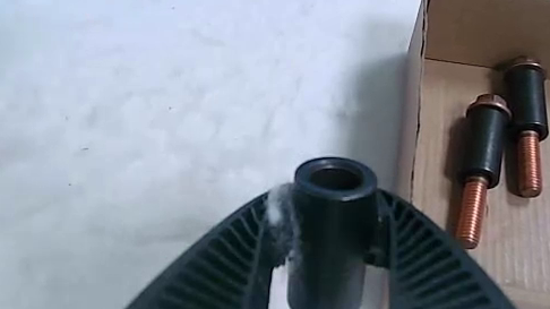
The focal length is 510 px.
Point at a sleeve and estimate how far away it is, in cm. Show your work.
Location: (333, 247)
Edge pixels: (291, 238), (377, 243)
Size in pixels = sqrt((377 - 291)^2 + (243 - 238)^2) = 86 px
Real size ≈ 2.0 cm
Depth = focal length * real size / size in pixels = 510 * 2.0 / 86 = 11.9 cm
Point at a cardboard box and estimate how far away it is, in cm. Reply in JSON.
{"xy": [544, 20], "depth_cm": 23.9}
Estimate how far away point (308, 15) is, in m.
0.304
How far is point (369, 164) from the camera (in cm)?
23.9
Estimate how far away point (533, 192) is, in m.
0.221
